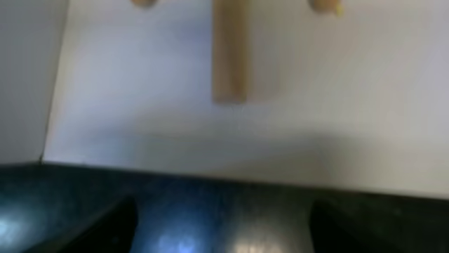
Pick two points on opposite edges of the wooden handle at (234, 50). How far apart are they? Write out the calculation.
Physical size ≈ 1.8 cm
Edge pixels: (212, 50), (248, 51)
Size in the image = √((248 - 212)² + (51 - 50)²) = 36 px
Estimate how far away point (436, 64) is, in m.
0.108
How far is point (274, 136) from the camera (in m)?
0.107
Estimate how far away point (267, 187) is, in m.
0.191
